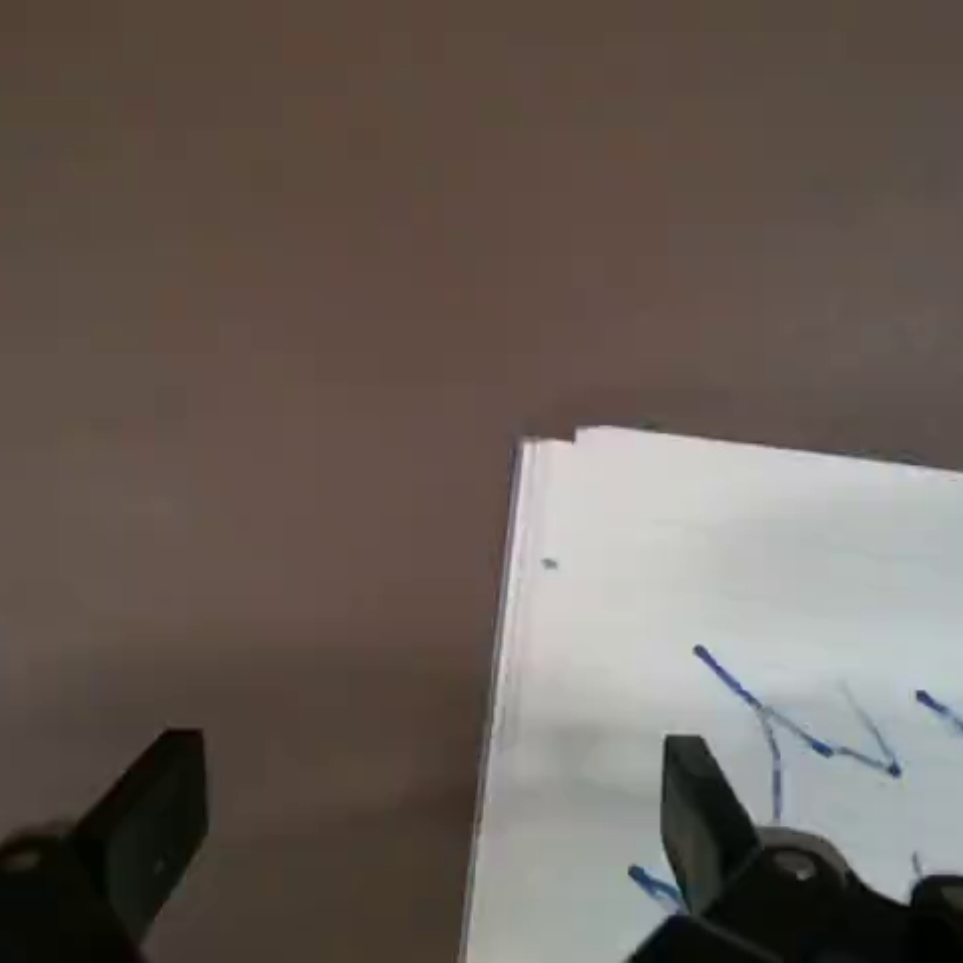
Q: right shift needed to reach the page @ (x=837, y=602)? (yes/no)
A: Yes
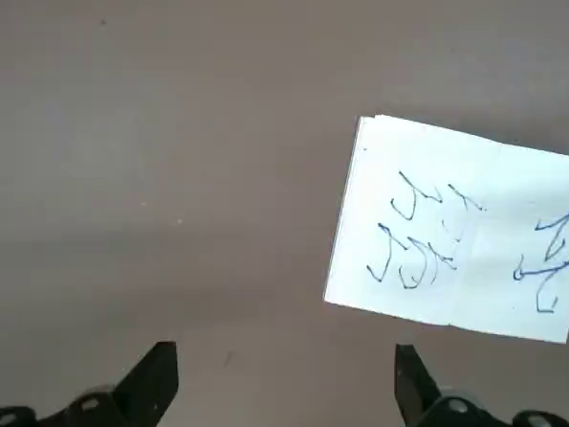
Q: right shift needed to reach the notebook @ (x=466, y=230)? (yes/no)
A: Yes
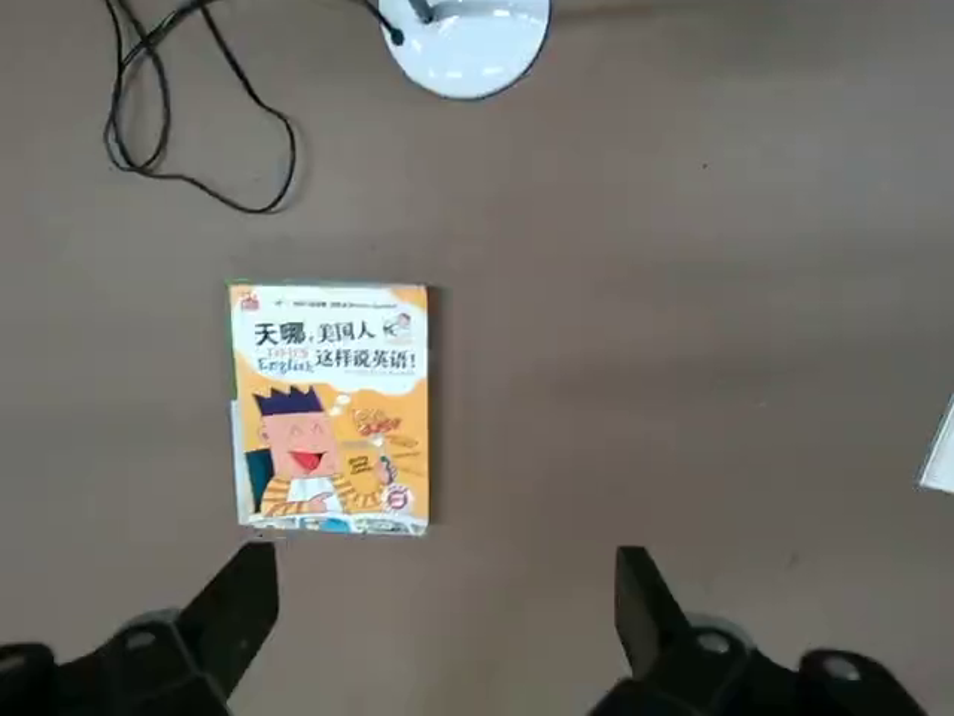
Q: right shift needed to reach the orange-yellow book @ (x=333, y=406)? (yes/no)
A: No
